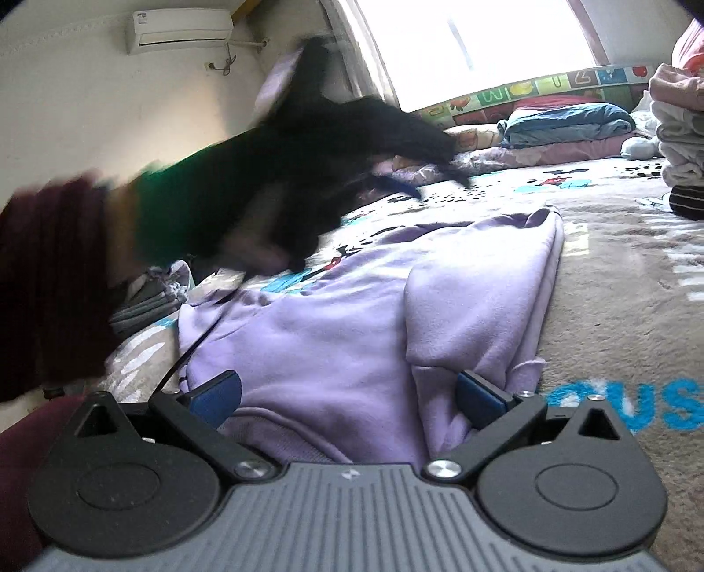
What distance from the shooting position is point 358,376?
0.630ft

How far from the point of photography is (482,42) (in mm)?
1297

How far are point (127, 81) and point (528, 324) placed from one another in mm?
2333

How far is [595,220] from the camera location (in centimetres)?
31.9

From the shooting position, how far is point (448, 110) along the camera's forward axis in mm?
1523

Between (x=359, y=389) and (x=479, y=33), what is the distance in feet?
6.566

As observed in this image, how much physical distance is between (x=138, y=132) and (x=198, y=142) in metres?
0.425

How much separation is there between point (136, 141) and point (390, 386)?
2.080 meters

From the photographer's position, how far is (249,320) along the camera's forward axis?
33.5 cm

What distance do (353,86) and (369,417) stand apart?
2.008m

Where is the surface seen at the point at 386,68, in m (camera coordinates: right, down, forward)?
(0.234, -1.390, 1.644)

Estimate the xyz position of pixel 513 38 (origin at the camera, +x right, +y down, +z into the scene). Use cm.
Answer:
(89.4, -139.2, 118.4)

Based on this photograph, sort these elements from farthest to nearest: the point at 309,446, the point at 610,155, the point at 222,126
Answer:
the point at 222,126 → the point at 610,155 → the point at 309,446

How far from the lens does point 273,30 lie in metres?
1.849

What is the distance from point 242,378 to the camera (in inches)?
9.34

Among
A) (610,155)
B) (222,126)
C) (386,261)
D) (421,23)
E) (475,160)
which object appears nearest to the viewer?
(386,261)

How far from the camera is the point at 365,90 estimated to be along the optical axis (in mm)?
1657

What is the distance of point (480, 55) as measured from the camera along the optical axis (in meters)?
1.346

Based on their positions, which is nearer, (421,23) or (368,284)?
(368,284)

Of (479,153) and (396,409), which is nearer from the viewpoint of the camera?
(396,409)

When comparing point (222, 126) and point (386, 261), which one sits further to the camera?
point (222, 126)

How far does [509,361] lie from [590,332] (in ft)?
0.219

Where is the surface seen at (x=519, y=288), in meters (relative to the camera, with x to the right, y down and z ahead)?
(0.104, -0.004, 0.181)
